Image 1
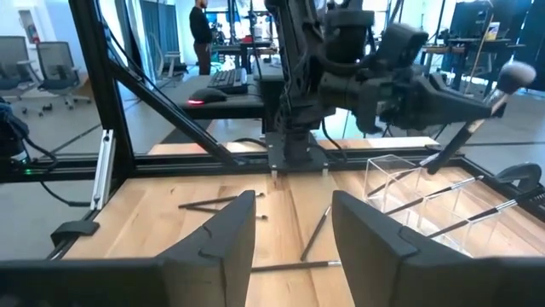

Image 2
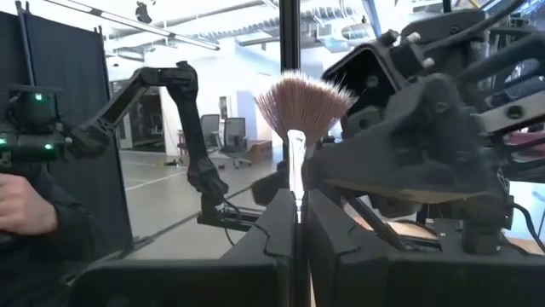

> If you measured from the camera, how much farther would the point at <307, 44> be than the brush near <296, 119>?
The point at <307, 44> is farther by 476.8 centimetres.
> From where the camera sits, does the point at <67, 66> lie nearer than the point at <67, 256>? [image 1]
no
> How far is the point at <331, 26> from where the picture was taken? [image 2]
Somewhere near 476.4 centimetres.
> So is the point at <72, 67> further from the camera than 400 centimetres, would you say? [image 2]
no
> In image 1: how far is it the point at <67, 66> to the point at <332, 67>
Around 451.8 centimetres.
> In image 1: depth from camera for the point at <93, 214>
The camera is 46.2 centimetres from the point at <93, 214>.
